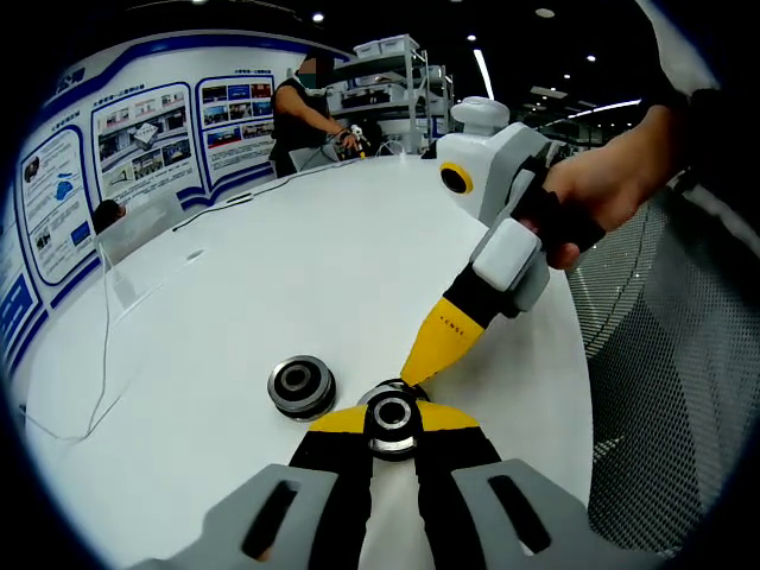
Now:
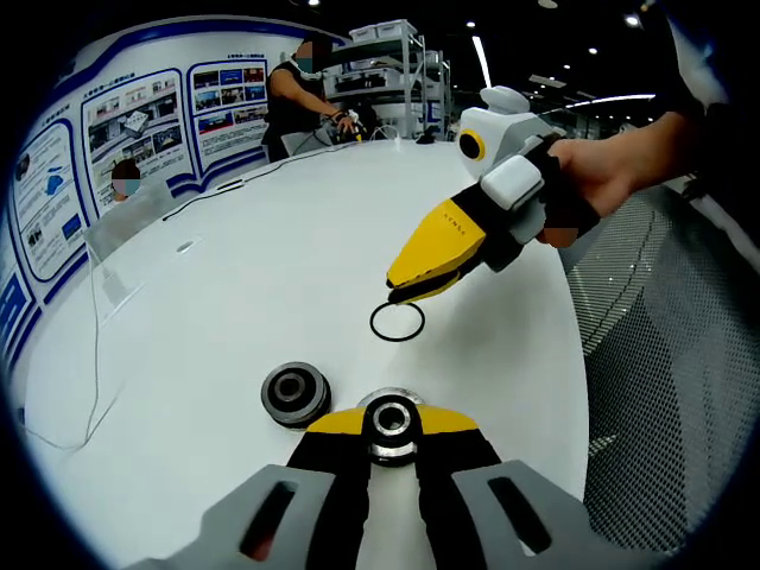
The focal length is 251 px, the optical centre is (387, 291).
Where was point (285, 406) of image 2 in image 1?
[291, 395]
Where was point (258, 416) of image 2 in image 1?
[263, 408]
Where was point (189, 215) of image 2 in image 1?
[198, 226]
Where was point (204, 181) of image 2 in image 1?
[213, 194]
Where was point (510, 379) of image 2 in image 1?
[510, 373]
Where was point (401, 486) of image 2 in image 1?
[402, 480]
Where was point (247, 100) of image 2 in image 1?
[255, 115]
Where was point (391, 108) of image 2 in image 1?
[396, 124]
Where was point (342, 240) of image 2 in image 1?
[349, 248]
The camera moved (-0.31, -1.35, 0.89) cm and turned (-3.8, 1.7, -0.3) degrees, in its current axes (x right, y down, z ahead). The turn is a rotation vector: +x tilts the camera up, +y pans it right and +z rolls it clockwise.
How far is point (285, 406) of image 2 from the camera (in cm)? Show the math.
Match in image 1: (291, 395)
Lens distortion: too large to triangulate
Depth ≈ 12.4 cm
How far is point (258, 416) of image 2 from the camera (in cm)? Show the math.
Match in image 1: (263, 408)
Lens distortion: too large to triangulate
Depth ≈ 13.5 cm
